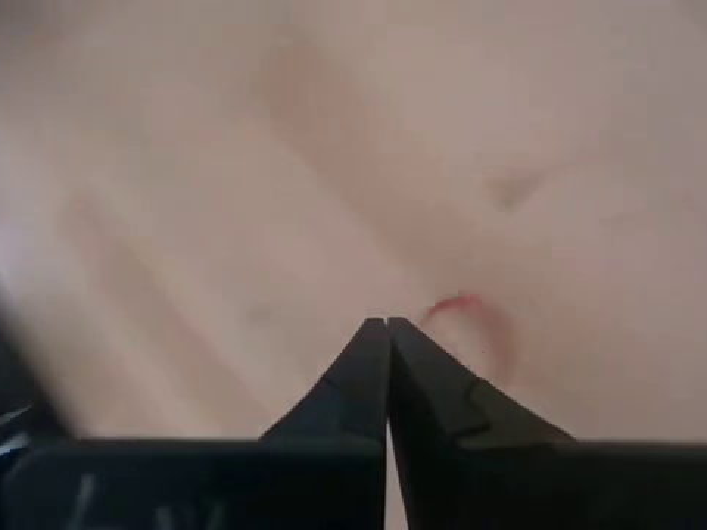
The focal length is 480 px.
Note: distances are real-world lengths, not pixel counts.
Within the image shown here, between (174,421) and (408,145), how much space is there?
0.575 ft

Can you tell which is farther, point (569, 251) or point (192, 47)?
point (192, 47)

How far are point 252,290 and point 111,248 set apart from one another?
0.089m

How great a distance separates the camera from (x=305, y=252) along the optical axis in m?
0.220

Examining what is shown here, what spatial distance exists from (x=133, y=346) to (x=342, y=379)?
0.209m

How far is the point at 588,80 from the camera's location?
186 millimetres

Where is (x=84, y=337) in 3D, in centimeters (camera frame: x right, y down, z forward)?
(-14.7, 4.0, 25.8)

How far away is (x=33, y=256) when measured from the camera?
10.70 inches

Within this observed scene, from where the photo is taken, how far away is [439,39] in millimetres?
204

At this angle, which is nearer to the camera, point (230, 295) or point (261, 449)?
point (261, 449)

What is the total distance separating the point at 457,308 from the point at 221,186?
126mm

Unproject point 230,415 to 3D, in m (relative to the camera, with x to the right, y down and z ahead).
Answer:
(-0.059, 0.072, 0.229)

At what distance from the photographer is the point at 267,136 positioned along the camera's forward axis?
0.746 feet

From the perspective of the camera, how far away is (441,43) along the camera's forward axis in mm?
204

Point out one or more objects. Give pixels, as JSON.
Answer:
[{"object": "thin red rubber band", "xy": [477, 314]}]

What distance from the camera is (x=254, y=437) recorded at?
224mm

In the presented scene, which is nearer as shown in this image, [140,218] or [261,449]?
[261,449]

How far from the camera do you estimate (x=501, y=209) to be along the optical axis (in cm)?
19.4
